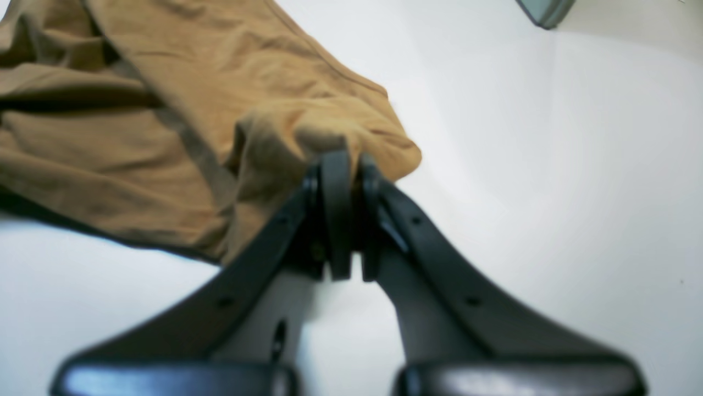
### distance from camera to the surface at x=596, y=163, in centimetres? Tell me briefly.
It's 24.2 cm away.

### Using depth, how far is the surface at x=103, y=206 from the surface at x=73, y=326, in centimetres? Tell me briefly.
Roughly 6.1 cm in a straight line.

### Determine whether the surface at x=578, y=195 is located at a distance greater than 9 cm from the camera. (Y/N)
Y

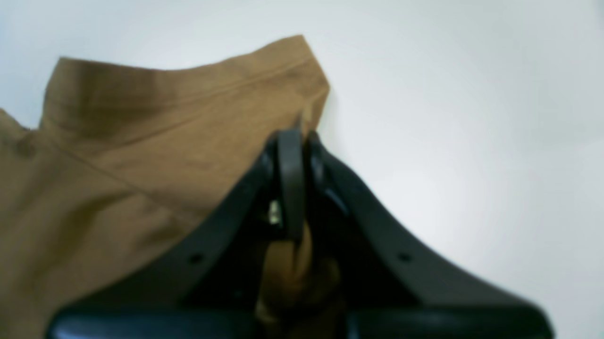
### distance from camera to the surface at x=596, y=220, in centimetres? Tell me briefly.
It's 9.7 cm away.

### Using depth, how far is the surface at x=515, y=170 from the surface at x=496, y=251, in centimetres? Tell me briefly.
Roughly 3.4 cm in a straight line.

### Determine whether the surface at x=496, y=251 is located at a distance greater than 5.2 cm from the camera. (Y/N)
Y

